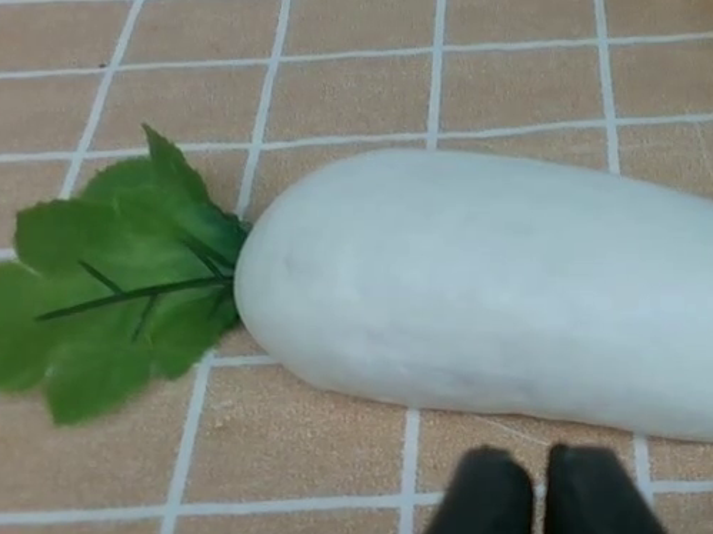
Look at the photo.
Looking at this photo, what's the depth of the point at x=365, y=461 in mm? 264 millimetres
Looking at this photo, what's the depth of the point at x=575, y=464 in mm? 108 millimetres
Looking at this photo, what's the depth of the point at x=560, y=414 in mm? 255 millimetres
